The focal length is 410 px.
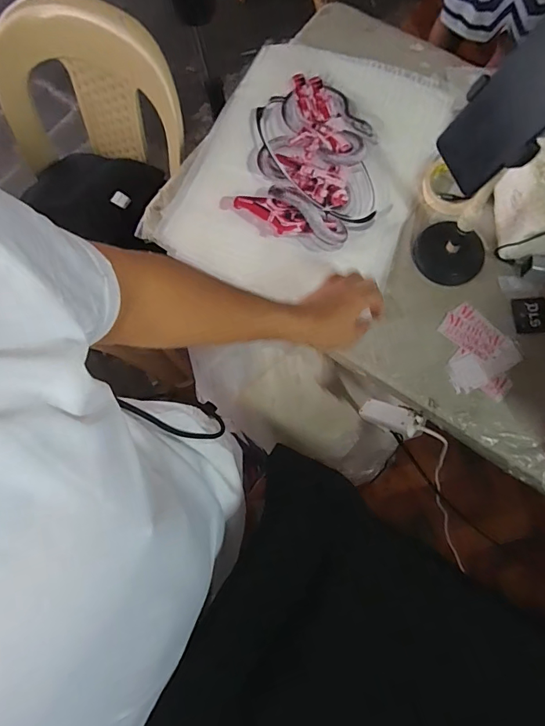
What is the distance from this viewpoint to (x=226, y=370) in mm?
889

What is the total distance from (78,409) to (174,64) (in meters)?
2.12

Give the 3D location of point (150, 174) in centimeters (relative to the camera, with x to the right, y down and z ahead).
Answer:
(-25.5, -40.4, 89.0)

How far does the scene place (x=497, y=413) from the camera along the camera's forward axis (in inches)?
22.59

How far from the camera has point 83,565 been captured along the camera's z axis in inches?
7.04

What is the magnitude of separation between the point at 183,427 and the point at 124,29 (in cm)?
76.2

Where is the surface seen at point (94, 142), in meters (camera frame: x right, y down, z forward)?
(-0.407, -0.513, 0.978)

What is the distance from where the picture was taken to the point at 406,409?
2.262 ft

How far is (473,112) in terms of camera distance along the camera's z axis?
0.37 meters

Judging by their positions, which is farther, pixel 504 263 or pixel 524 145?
pixel 504 263

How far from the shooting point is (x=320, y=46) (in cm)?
77.6

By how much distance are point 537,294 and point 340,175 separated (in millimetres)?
373

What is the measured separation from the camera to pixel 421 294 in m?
0.63

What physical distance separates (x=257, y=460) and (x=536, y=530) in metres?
1.01

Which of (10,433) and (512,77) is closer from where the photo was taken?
(10,433)

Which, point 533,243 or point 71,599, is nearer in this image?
point 71,599

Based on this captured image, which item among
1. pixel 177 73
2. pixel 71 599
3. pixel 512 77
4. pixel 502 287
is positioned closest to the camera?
pixel 71 599

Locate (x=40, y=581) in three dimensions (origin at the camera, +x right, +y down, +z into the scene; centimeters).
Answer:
(-8.3, 7.9, 16.0)

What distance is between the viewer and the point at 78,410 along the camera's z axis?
18.3 centimetres

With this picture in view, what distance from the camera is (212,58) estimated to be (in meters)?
1.82

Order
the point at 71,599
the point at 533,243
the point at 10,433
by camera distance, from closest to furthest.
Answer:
the point at 10,433, the point at 71,599, the point at 533,243

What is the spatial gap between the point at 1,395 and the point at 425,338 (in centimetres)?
57.0

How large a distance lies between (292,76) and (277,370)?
0.57 meters
